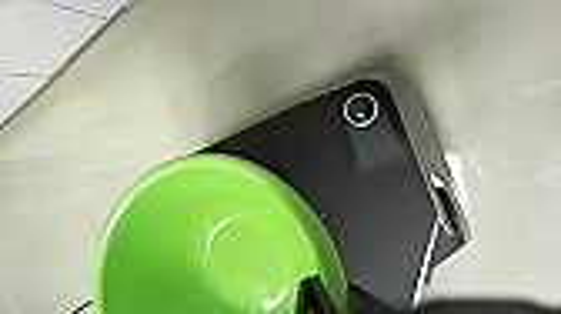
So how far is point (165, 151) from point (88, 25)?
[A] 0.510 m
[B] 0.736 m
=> [A]
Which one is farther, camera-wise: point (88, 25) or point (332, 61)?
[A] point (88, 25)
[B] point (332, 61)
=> [A]
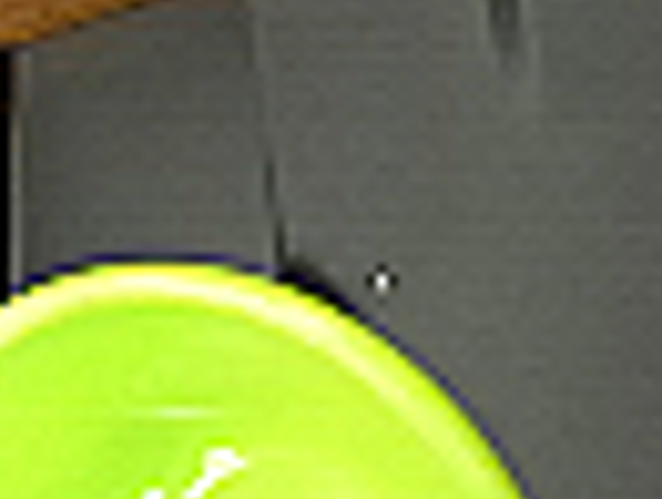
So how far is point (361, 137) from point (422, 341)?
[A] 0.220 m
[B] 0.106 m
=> [B]
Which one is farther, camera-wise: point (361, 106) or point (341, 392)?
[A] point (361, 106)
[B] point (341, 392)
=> [A]
